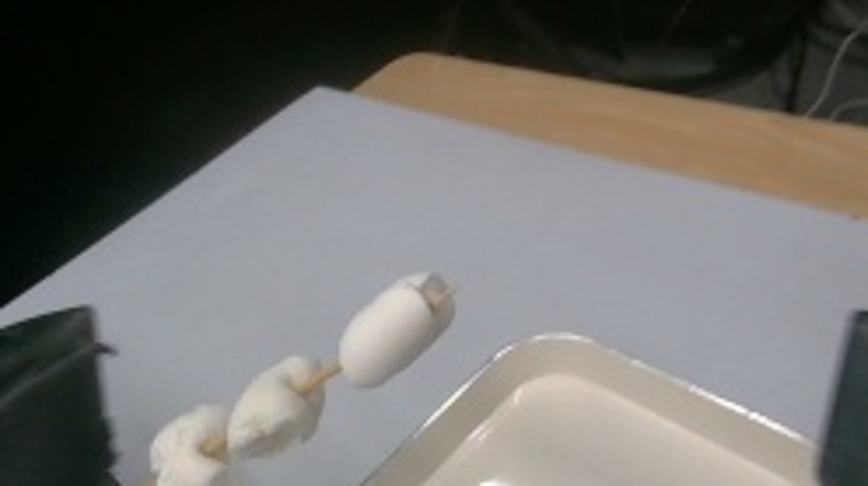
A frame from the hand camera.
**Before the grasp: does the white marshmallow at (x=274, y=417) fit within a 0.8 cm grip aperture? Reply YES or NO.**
NO

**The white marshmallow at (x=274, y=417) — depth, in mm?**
About 171 mm.

